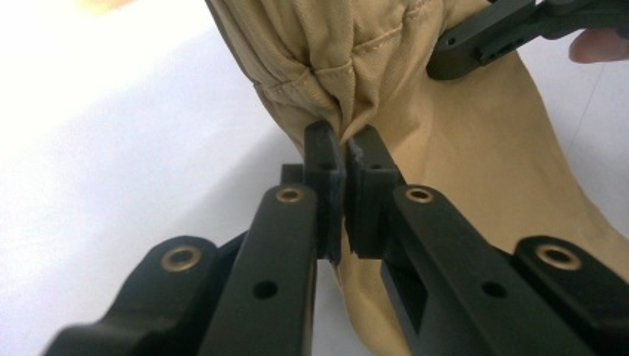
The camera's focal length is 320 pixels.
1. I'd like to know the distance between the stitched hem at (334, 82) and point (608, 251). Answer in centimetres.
21.6 cm
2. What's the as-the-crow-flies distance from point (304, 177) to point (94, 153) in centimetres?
14.3 cm
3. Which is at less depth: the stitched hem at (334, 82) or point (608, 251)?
the stitched hem at (334, 82)
